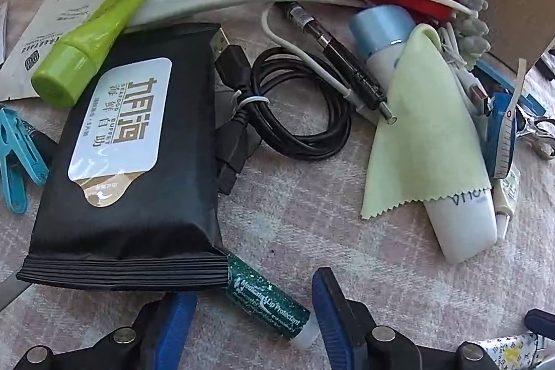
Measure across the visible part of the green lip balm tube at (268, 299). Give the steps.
Physical size ≈ 1.4 cm
Opposite edges: (256, 316), (278, 287)
Apparent size = sqrt((278 - 256)^2 + (316 - 287)^2) = 36 px
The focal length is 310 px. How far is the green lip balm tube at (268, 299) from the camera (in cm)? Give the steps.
Distance from the camera = focal length * physical size / apparent size = 310 * 1.4 / 36 = 12.1 cm
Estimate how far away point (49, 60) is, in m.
0.107
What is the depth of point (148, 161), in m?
0.104
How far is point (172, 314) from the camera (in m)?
0.088
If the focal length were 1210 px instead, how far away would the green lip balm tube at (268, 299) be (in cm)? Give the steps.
Distance from the camera = focal length * physical size / apparent size = 1210 * 1.4 / 36 = 47.1 cm
